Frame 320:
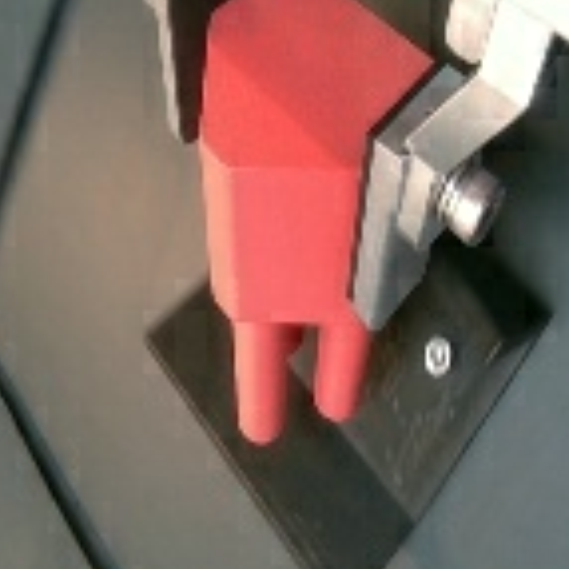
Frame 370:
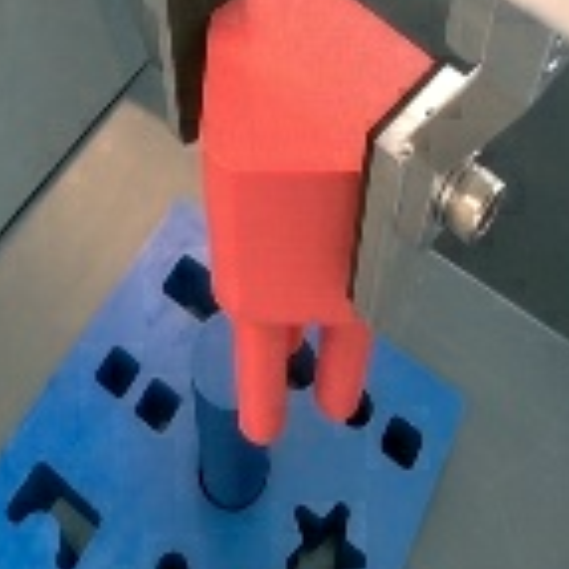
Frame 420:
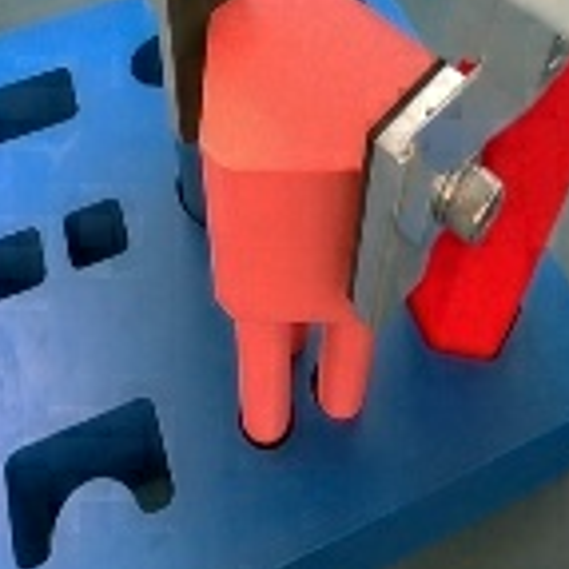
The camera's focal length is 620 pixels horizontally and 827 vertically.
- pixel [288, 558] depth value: 18.7 centimeters.
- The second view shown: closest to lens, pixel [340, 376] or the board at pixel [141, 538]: Pixel [340, 376].
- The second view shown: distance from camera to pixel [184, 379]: 39.5 centimeters.
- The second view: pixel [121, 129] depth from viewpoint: 55.0 centimeters.
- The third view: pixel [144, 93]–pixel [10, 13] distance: 16.5 centimeters.
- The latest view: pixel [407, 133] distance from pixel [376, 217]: 1.5 centimeters.
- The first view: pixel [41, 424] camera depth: 36.3 centimeters.
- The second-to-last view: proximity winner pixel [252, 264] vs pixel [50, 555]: Pixel [252, 264].
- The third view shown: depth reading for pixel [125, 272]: 23.4 centimeters.
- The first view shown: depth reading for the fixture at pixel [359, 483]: 24.3 centimeters.
